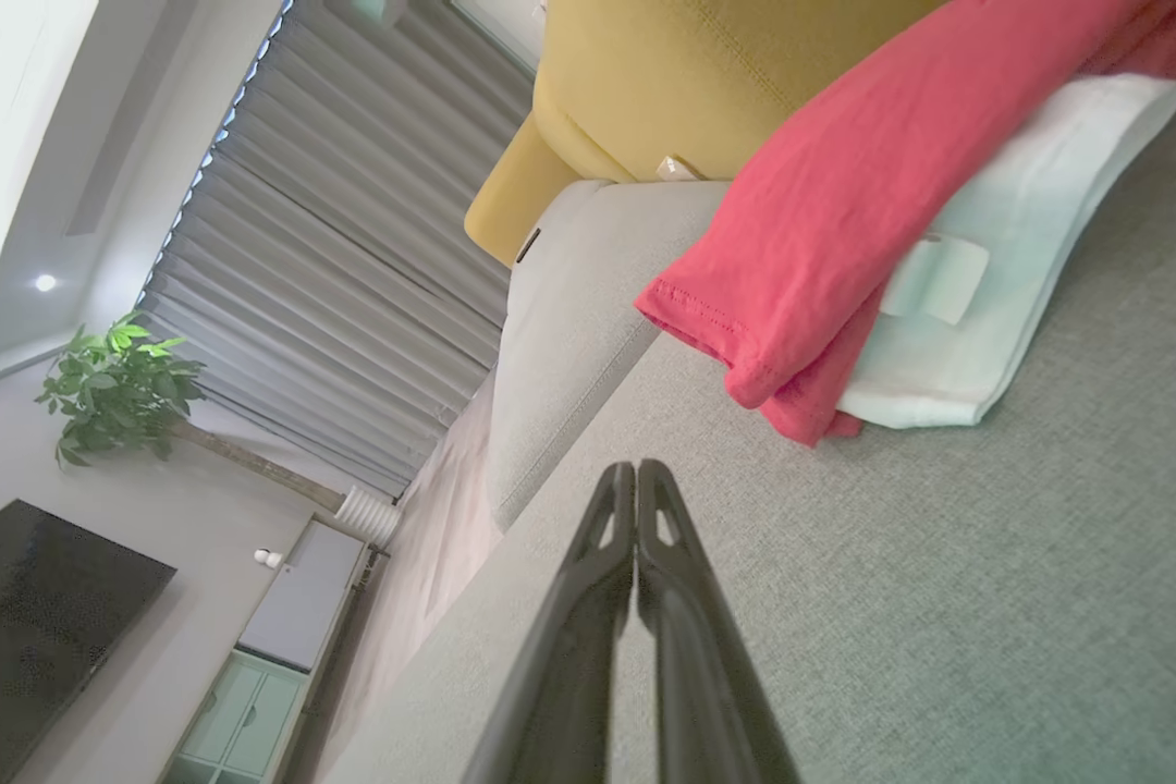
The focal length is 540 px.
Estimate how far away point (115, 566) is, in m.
2.285
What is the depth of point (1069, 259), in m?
0.171
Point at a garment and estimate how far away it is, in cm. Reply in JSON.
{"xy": [970, 290], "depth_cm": 16.8}
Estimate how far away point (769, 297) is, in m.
0.199
